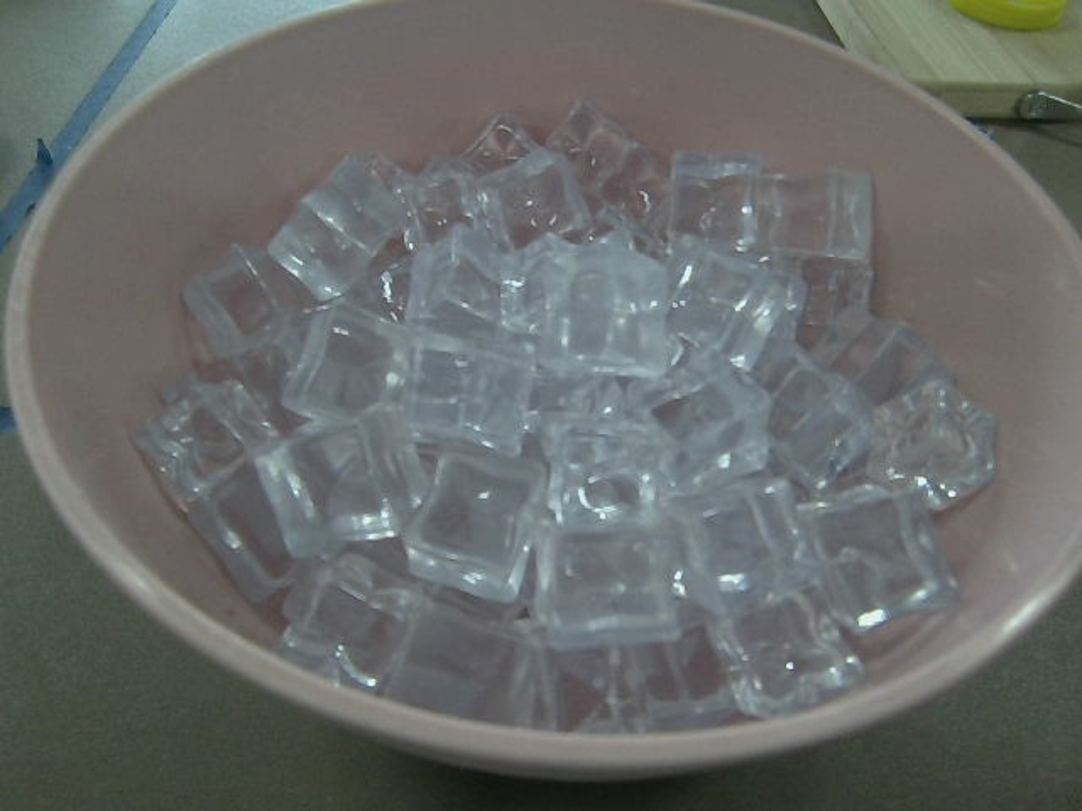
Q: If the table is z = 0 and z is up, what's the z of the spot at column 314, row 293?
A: 2.3in
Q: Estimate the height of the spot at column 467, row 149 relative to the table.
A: 2.5in
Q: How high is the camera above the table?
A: 7.6in
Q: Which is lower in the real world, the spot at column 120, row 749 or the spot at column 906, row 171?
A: the spot at column 120, row 749
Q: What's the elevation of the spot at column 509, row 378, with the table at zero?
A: 2.4in
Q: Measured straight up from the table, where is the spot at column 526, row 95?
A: 2.9in
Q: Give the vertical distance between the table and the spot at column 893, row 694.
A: 3.8in
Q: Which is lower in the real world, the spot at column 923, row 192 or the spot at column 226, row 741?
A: the spot at column 226, row 741
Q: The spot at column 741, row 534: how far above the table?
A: 2.5in
